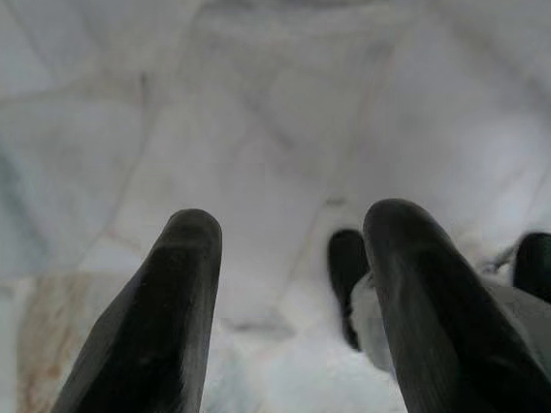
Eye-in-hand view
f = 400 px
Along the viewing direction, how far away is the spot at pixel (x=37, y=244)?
69.4cm from the camera.
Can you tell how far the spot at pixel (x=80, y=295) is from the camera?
Its depth is about 68.2cm.
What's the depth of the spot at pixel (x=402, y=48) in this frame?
The camera is 65.1cm from the spot at pixel (x=402, y=48).
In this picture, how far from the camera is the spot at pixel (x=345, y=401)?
It's 64.8cm away.
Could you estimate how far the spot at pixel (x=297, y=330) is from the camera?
About 65.3cm.
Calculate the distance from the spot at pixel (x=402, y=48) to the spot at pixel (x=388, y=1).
My estimate is 8.6cm.
